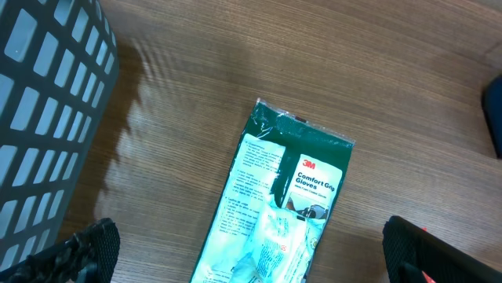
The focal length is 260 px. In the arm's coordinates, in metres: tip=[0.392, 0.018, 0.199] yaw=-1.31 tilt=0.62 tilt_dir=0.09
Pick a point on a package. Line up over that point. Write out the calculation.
Package: pixel (288, 168)
Spot straight below the gripper: (229, 197)
Error right in the image ≈ 0.069 m
Error up in the image ≈ 0.033 m
Image right, in the arm's axes = (cos(yaw), sin(yaw)) = (cos(-1.31), sin(-1.31)) = (0.258, -0.966)
Image up, in the arm's axes = (-sin(yaw), cos(yaw)) = (0.966, 0.258)
Move = error right × image right + error up × image up = 0.069 × (0.258, -0.966) + 0.033 × (0.966, 0.258) = (0.050, -0.058) m
Goal = tip + move = (0.392, 0.018) + (0.050, -0.058) = (0.442, -0.040) m
Distance to move = √(0.050² + (-0.058)²) = 0.077 m
Lined up before moving (within 0.02 m)? 0.077 ≥ 0.02, so no
